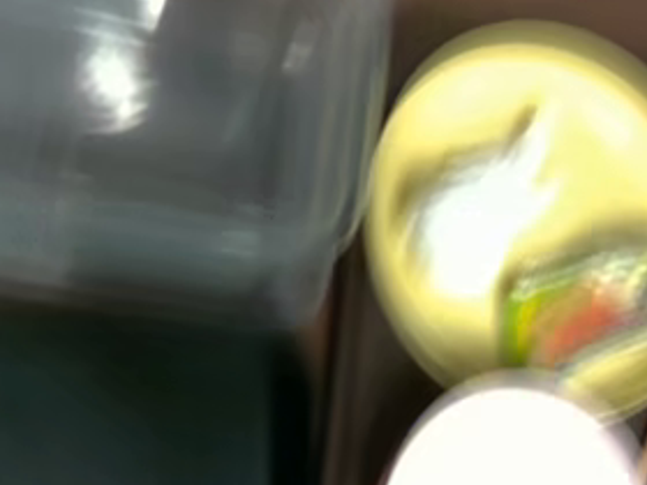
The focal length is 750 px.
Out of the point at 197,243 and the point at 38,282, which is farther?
the point at 197,243

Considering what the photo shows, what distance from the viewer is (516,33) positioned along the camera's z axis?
40.7 cm

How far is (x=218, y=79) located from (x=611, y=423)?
0.248m

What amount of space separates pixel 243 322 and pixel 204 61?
12.4 centimetres

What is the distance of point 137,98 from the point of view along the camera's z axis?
0.340 metres

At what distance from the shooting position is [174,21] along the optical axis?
0.356m

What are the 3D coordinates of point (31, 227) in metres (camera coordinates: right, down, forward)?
(-0.119, -0.006, 0.302)

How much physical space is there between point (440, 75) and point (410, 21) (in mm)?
46

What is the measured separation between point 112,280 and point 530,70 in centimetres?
22.6

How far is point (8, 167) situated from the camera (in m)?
0.316

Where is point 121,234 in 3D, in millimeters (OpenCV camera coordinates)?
(-86, -3, 318)

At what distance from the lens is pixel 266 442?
31.4 cm

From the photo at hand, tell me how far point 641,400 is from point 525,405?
7.7 centimetres

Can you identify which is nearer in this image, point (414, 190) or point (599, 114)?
point (414, 190)

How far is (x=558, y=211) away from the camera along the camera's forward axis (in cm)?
38.2

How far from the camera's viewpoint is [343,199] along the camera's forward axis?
0.353 metres

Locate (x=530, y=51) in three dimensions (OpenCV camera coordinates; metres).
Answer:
(0.101, -0.093, 0.378)

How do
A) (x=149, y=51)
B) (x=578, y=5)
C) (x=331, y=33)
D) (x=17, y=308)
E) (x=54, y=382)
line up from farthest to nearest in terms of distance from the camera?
(x=578, y=5) → (x=331, y=33) → (x=149, y=51) → (x=54, y=382) → (x=17, y=308)

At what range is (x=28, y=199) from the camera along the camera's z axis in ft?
1.024

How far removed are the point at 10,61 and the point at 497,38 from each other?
240 millimetres

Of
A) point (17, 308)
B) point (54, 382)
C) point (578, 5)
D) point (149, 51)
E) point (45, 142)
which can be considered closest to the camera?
point (17, 308)

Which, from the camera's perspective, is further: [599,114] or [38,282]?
[599,114]

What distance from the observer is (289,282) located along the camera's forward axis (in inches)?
13.18
